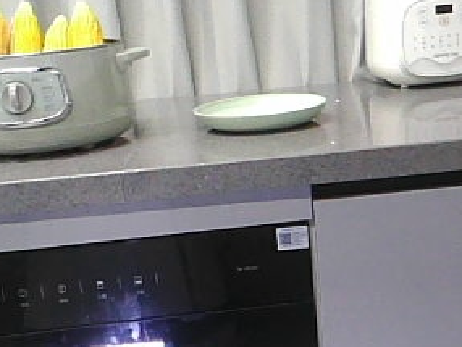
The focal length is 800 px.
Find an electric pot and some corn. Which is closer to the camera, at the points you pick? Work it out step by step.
Electric pot: pixel (46, 100), depth ≈ 103.2 cm
Corn: pixel (28, 39), depth ≈ 118.2 cm
Depths: 103.2 < 118.2
Closer: electric pot
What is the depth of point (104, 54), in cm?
108.3
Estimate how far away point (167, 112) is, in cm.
140.3
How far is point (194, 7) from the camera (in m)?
1.55
